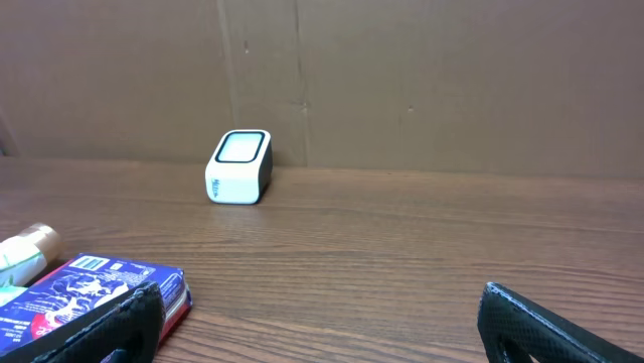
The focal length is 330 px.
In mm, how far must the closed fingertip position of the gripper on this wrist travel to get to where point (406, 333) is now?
242

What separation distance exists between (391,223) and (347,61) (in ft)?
0.957

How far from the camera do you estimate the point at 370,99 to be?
585mm

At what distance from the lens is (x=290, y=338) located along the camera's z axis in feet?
0.981

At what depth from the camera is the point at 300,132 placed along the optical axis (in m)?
0.640

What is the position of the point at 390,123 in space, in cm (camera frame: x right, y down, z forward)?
(13.1, -10.3, 59.5)

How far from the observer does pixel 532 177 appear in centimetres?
56.8

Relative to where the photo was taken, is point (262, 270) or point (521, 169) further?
point (521, 169)

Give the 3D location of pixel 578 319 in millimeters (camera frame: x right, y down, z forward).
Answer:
(242, 130, 302)

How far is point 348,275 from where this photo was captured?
371 mm

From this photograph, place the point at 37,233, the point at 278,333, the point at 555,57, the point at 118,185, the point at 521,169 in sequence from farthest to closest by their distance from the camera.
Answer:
the point at 118,185 > the point at 521,169 > the point at 555,57 > the point at 37,233 > the point at 278,333

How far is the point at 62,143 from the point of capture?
2.575ft

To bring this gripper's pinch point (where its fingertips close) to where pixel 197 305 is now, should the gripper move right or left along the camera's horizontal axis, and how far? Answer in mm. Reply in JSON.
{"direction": "left", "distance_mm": 127}

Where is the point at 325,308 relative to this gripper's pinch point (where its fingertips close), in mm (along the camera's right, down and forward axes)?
(7, 94, 234)

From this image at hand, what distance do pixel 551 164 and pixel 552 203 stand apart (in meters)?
0.108

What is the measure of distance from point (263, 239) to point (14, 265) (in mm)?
270

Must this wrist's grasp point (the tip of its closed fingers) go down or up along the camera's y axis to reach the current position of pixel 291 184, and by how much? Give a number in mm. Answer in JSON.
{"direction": "up", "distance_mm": 28}

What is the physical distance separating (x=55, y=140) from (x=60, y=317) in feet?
2.377

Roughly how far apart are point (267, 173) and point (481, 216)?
346mm

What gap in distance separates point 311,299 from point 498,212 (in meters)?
0.312

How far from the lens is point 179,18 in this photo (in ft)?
1.963

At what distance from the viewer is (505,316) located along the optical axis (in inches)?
3.18

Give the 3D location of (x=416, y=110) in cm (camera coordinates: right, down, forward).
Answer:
(17.1, -12.3, 57.6)

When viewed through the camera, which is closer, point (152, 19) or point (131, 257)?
point (131, 257)

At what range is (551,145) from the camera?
1.810 ft

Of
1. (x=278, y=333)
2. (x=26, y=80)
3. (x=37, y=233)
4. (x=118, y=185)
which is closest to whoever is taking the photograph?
(x=278, y=333)

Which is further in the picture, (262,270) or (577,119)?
(577,119)
